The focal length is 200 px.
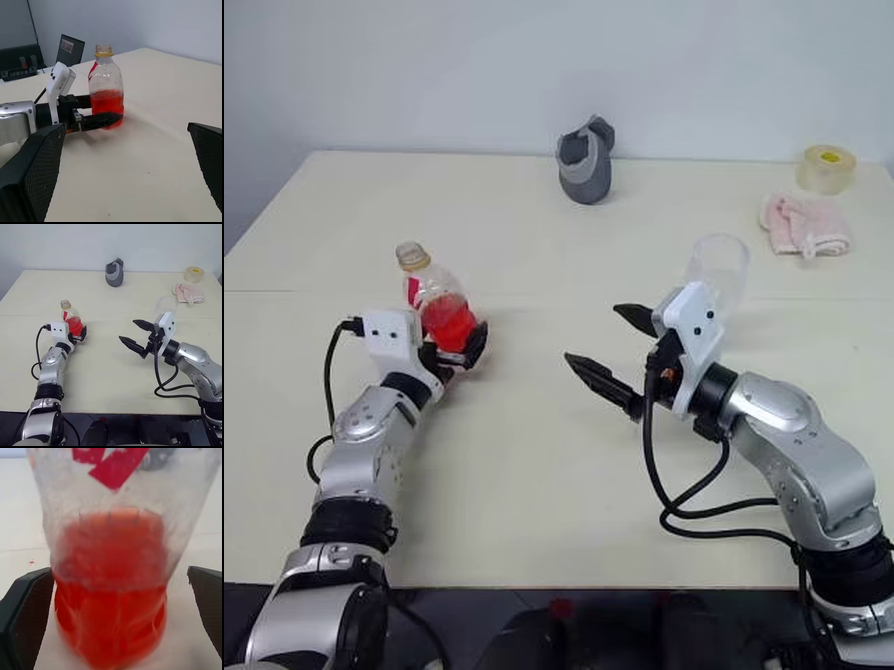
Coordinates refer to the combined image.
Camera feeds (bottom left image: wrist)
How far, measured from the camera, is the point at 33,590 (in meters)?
0.07

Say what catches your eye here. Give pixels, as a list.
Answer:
- red drink (110, 601)

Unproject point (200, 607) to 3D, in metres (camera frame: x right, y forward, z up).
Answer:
(0.041, 0.091, -0.022)

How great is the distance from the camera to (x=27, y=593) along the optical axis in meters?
0.07

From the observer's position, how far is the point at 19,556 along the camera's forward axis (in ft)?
0.56

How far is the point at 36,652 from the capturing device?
2.90 inches

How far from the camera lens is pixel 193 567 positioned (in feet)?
0.32

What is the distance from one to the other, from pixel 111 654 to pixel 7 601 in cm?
4.7

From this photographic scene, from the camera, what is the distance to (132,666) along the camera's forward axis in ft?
0.31

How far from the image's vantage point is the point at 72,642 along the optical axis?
0.271ft

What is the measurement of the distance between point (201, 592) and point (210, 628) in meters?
0.02

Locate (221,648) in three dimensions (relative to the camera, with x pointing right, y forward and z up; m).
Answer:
(0.042, 0.075, -0.034)

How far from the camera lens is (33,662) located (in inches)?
2.79
